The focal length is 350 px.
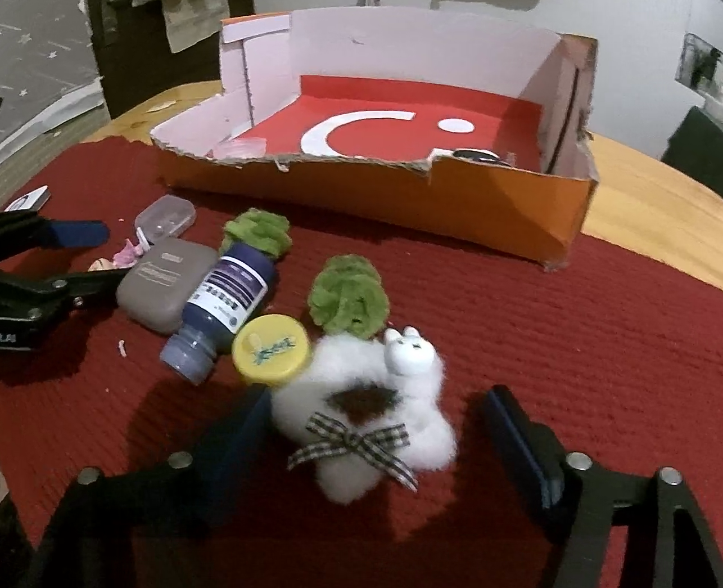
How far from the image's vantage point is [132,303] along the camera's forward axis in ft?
0.423

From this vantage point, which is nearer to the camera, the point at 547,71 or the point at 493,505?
the point at 493,505

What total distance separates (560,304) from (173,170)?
238 millimetres

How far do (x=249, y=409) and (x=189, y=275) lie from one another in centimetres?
6.9

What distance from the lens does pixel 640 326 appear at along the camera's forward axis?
0.415ft

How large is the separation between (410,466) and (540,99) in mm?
306

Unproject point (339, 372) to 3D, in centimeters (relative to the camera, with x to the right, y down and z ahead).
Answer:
(-0.8, 2.6, 11.6)

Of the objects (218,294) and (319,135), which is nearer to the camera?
(218,294)

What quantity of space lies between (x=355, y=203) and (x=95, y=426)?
0.509 feet

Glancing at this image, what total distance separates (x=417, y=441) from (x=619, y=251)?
0.165 m

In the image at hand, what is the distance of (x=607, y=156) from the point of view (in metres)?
0.266

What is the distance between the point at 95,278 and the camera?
0.133m

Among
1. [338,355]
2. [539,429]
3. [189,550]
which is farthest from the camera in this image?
[338,355]

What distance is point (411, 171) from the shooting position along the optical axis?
13.0 centimetres

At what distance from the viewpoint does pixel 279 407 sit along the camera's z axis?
11.0cm

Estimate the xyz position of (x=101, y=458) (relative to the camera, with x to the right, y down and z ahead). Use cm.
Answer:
(-10.4, 6.3, 9.8)

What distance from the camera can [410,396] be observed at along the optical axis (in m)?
0.110

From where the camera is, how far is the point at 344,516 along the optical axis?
89 mm

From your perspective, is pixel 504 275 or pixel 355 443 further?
pixel 504 275

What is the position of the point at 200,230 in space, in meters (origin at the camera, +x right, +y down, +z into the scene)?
(-0.092, -0.037, 0.182)

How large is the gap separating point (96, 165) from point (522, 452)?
17.26 inches

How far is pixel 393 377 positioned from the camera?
0.114 m

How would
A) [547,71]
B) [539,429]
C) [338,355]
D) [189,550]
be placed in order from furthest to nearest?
1. [547,71]
2. [338,355]
3. [539,429]
4. [189,550]
